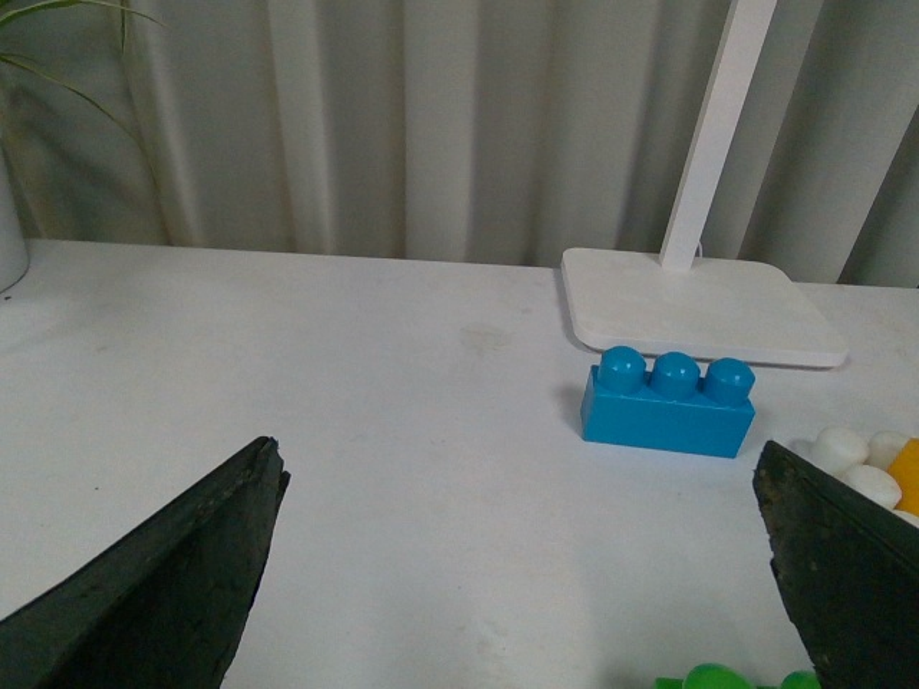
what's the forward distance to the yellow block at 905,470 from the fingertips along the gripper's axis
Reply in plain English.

Depth-wise, along the approach, the yellow block at 905,470 lies in front of the fingers by 6.3 in.

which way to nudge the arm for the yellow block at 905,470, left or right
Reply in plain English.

Relative to my fingers, the yellow block at 905,470 is on my right.

